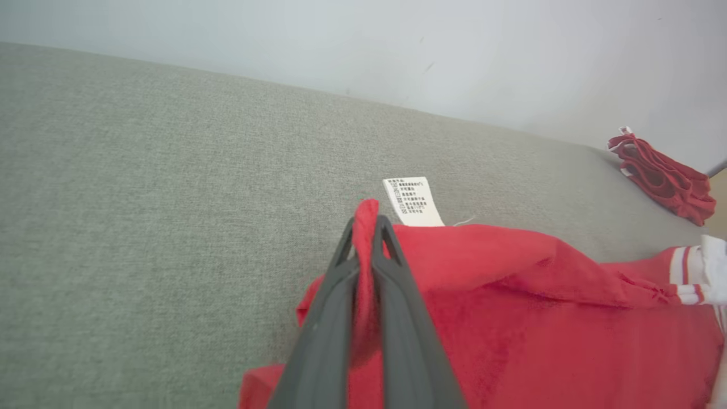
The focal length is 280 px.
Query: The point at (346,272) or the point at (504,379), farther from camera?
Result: The point at (504,379) lies farther out.
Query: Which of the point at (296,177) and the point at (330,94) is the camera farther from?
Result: That's the point at (330,94).
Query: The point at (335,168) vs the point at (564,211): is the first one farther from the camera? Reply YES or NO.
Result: NO.
